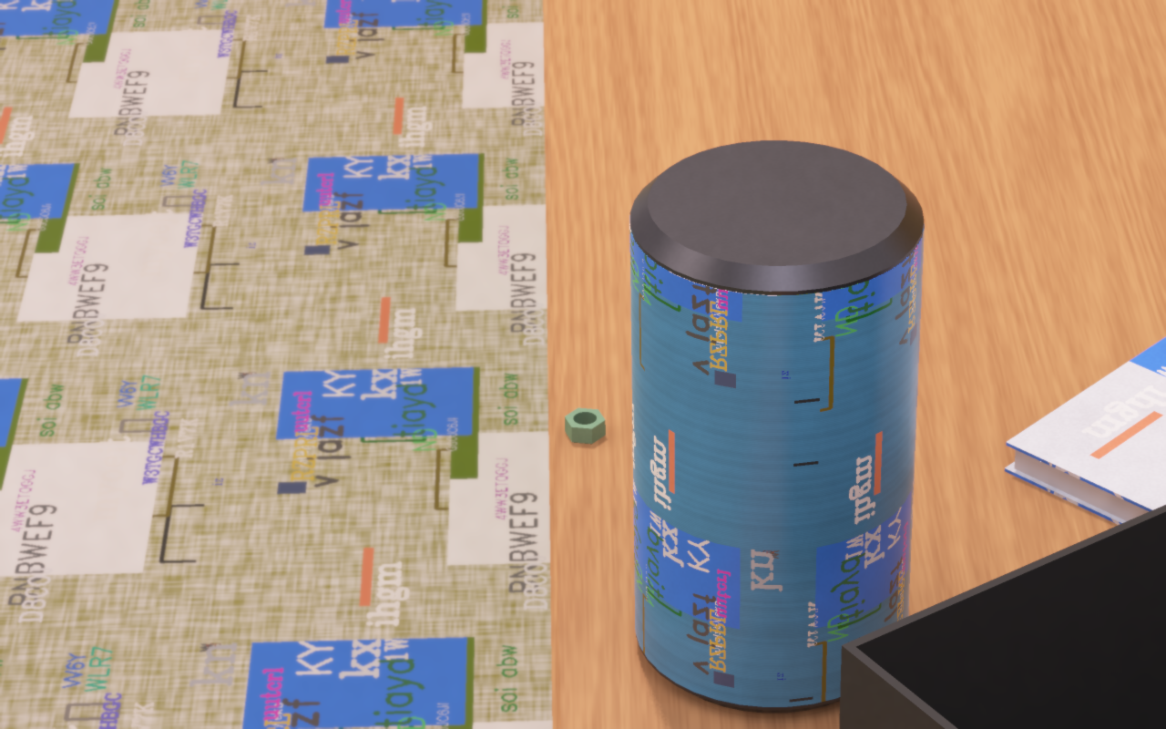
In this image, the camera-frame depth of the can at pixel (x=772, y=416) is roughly 72.4 cm.
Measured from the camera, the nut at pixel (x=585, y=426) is 87.1 cm away.
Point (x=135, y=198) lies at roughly 269.7 cm from the camera.
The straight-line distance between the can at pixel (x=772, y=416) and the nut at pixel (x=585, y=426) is 15.2 cm.
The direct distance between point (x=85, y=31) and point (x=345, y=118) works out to 30.4 cm.
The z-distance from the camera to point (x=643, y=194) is 74.0 cm.
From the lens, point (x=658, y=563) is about 76.3 cm away.
